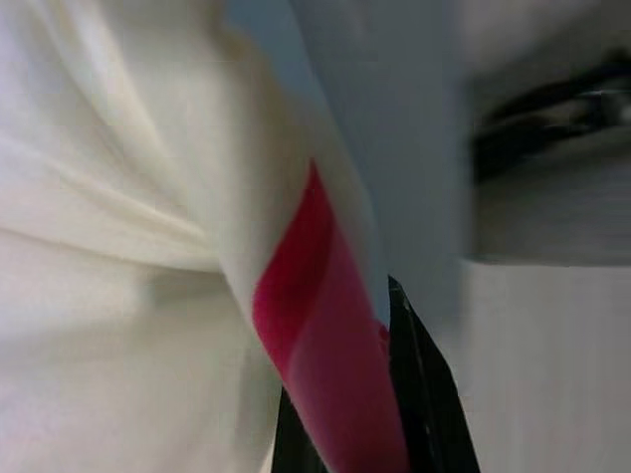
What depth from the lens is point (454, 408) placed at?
0.228 ft

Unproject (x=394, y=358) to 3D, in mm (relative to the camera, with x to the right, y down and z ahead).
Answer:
(14, 22, 73)

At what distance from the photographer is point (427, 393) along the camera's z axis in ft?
0.23

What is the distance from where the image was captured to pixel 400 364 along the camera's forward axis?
0.07 meters

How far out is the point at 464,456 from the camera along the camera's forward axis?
66 millimetres

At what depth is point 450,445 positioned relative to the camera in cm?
6.5

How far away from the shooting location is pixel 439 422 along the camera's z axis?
0.219 ft

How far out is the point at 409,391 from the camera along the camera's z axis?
0.07 metres

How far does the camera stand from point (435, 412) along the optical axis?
2.67 inches

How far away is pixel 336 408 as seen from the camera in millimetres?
65
